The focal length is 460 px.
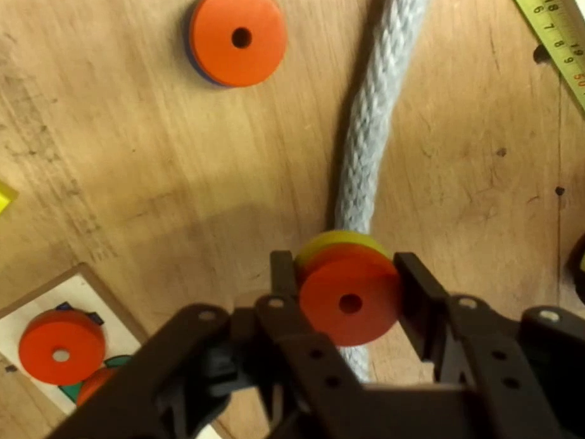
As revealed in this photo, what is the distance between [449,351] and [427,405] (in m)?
0.028

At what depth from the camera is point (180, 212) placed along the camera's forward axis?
0.215 meters

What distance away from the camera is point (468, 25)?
21.3 centimetres

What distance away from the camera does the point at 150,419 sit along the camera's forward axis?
8.4cm

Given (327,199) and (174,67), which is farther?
(327,199)

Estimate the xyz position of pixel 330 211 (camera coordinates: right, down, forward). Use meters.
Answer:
(0.019, -0.004, 0.233)

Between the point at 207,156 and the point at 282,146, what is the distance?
35 mm

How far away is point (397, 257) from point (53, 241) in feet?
0.498

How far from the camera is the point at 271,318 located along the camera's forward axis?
11.9cm

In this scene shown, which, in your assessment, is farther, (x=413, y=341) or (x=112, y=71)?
(x=112, y=71)

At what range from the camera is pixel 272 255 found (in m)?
0.161

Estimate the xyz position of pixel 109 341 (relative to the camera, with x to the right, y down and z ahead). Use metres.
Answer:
(-0.088, 0.059, 0.219)

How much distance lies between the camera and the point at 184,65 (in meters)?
0.192

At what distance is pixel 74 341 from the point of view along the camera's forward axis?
202 millimetres

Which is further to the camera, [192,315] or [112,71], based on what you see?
[112,71]

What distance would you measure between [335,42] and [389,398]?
0.512 ft

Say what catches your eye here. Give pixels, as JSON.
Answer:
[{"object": "white braided rope", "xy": [374, 110]}]

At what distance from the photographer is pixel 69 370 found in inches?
8.13
